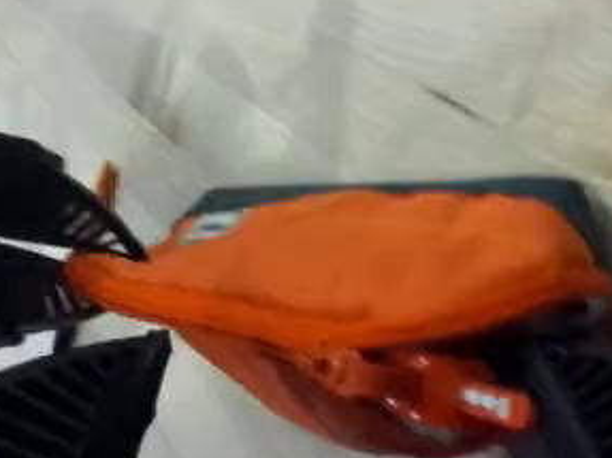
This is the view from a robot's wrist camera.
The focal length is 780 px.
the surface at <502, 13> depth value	282 millimeters
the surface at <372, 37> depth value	333 millimeters
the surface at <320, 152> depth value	352 millimeters
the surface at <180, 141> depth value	447 millimeters
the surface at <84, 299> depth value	317 millimeters
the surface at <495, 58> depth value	282 millimeters
